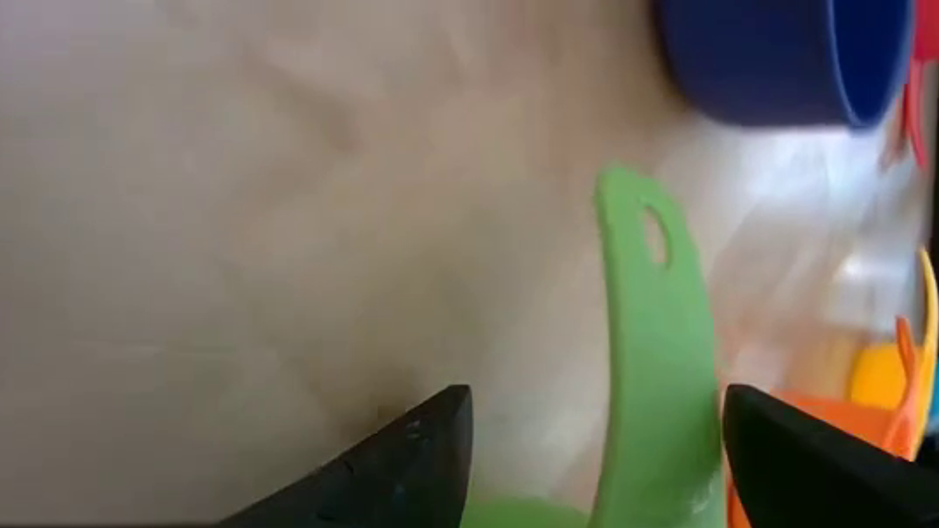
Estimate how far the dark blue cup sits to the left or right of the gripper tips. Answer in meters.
right by 0.044
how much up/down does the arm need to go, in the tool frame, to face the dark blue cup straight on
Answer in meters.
up by 0.067
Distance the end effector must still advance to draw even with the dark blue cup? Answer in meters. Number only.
0.048
